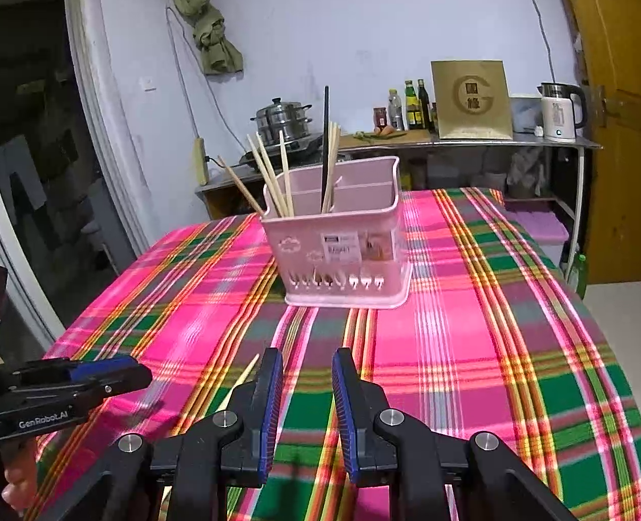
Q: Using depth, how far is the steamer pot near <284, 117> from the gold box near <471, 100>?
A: Somewhere around 0.81 m.
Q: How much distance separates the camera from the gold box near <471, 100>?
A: 0.95 m, roughly.
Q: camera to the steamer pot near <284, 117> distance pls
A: That's 1.32 m.
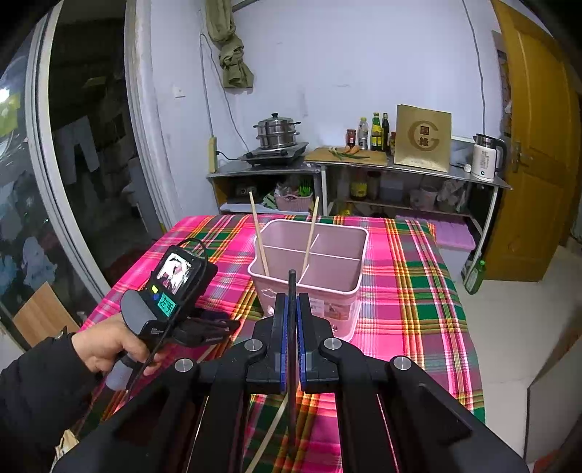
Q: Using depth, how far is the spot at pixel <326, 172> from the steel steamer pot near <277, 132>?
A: Somewhere around 0.39 m.
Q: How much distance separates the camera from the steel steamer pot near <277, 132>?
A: 1.22 m, roughly.
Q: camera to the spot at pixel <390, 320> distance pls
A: That's 0.32 m.
